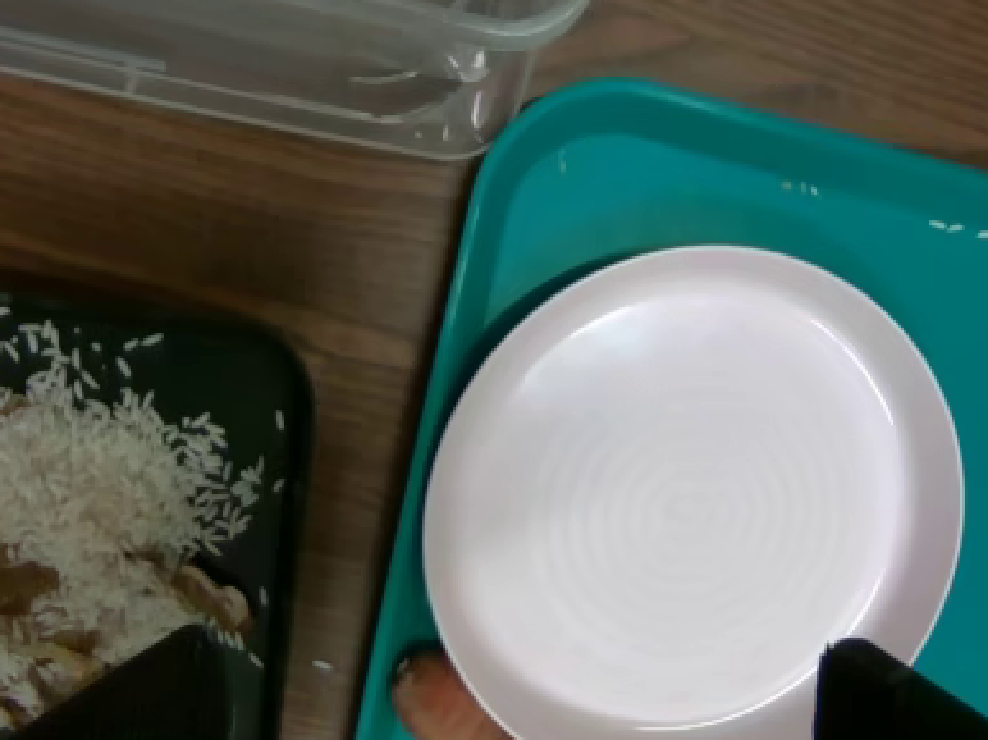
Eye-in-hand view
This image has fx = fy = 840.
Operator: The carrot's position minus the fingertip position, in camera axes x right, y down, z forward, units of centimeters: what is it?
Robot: [-2.1, 8.1, 17.2]
